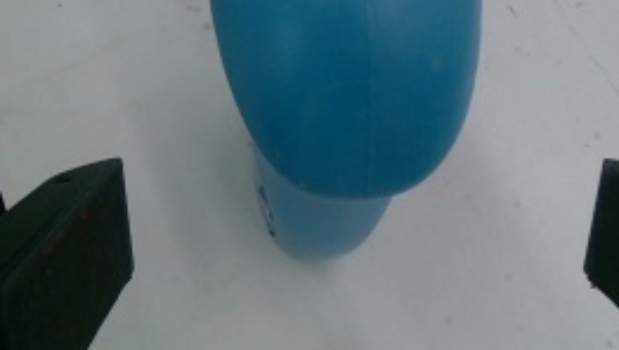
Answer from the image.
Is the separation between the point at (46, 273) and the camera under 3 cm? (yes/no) no
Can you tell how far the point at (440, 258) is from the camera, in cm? 24.1 cm
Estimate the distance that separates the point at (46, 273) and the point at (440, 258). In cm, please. 19.9 cm
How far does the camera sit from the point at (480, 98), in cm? 26.2 cm
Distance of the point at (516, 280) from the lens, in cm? 23.9 cm
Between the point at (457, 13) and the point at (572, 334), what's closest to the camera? the point at (457, 13)
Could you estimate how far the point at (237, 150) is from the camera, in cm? 25.0 cm
